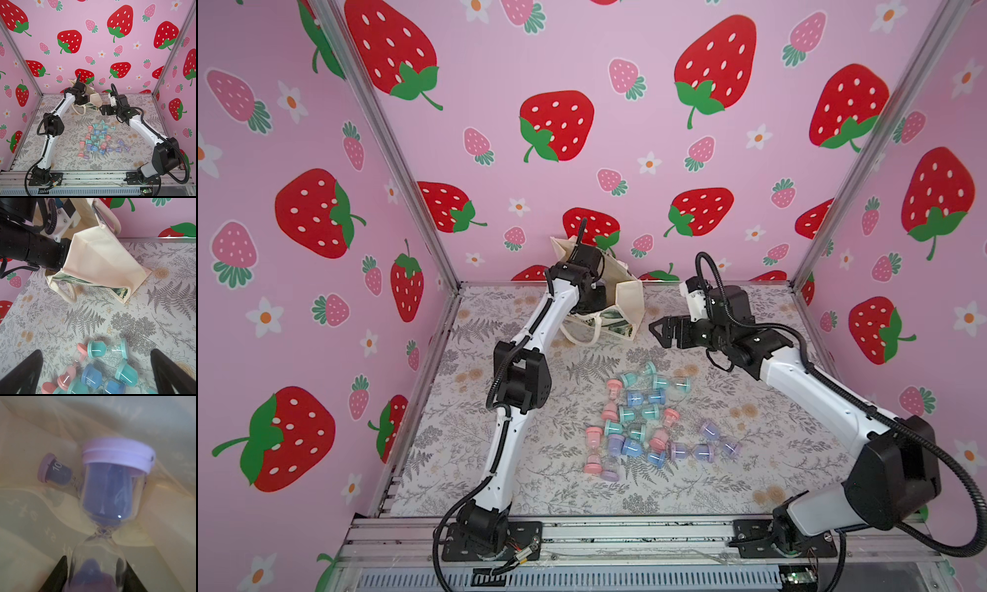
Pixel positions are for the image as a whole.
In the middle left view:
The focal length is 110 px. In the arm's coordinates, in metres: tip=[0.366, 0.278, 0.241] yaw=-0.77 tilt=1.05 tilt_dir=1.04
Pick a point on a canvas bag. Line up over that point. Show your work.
Canvas bag: at (101, 261)
Spot straight below the gripper: (130, 362)
Error right in the image ≈ -0.009 m
Error up in the image ≈ 0.157 m
Image right, in the arm's axes = (cos(yaw), sin(yaw)) = (cos(-0.77), sin(-0.77)) = (0.718, -0.696)
Image up, in the arm's axes = (-sin(yaw), cos(yaw)) = (0.696, 0.718)
Move = error right × image right + error up × image up = -0.009 × (0.718, -0.696) + 0.157 × (0.696, 0.718) = (0.103, 0.119) m
New position = tip + move = (0.366, 0.278) + (0.103, 0.119) = (0.469, 0.397) m
Distance to move = √(0.103² + 0.119²) = 0.157 m
Lined up before moving (within 0.02 m)? 0.157 ≥ 0.02, so no
